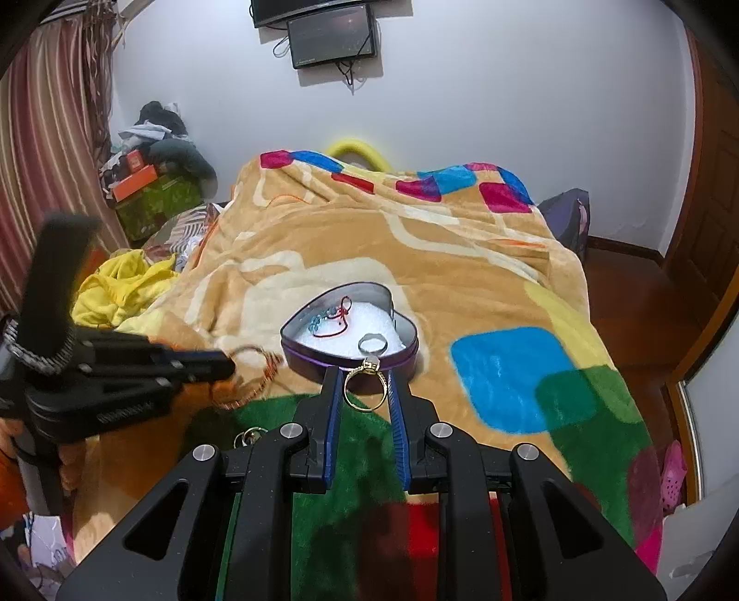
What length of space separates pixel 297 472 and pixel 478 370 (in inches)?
6.75

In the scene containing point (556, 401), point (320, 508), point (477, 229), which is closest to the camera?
point (320, 508)

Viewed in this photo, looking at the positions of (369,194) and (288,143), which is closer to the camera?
(369,194)

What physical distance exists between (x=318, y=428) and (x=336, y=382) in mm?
27

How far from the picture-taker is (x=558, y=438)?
14.2 cm

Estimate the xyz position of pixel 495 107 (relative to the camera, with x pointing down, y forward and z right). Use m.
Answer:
(-0.925, 0.983, 0.634)

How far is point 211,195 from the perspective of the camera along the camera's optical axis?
162.1 centimetres

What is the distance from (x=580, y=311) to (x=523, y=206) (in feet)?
0.97

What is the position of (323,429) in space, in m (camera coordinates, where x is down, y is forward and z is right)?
(0.038, 0.081, -0.011)

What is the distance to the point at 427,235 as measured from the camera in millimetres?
347

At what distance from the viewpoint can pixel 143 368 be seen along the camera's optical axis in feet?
0.41

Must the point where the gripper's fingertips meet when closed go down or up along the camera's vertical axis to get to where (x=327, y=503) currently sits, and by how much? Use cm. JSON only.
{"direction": "down", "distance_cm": 7.8}

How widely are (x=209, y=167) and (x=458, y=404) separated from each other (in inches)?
73.60

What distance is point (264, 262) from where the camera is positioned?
1.139 feet

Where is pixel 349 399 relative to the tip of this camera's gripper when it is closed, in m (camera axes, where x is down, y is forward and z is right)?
(0.026, 0.056, -0.008)

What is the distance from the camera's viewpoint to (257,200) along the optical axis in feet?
1.96

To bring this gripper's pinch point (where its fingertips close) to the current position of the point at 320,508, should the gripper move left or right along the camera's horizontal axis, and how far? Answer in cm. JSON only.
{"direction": "left", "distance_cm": 2.4}

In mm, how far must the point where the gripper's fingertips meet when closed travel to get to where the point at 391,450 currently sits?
57

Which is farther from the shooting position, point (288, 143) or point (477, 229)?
point (288, 143)

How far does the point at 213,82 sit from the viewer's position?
108.4 cm

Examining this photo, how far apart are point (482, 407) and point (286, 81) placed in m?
1.57

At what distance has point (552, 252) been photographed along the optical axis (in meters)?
0.40

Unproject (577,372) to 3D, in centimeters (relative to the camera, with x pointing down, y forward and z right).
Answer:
(5.6, 18.2, 18.1)

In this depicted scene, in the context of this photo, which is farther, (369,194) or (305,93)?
(305,93)

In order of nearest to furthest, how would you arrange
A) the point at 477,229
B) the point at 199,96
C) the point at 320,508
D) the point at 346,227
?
the point at 320,508 → the point at 346,227 → the point at 477,229 → the point at 199,96

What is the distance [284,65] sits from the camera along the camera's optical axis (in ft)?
3.34

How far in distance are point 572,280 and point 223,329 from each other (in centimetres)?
50.3
